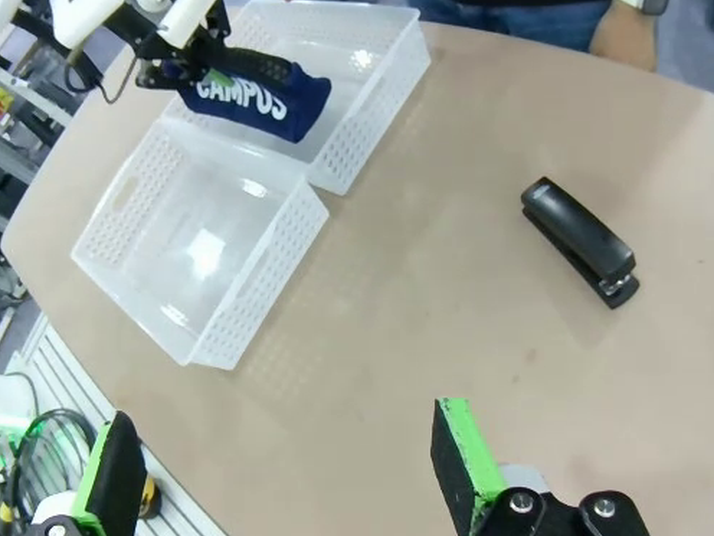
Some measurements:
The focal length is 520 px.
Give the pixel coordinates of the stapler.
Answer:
577,241
